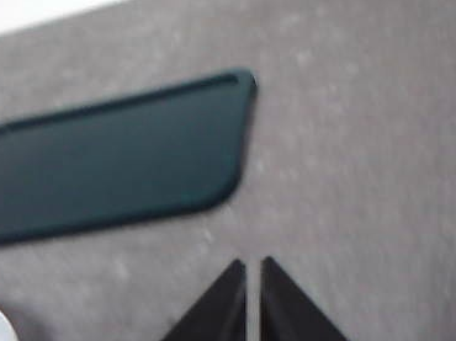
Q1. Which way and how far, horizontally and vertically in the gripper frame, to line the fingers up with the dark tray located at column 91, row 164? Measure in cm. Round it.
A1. 12 centimeters to the left / 10 centimeters down

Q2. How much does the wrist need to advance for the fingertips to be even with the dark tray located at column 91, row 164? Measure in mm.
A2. 289 millimeters

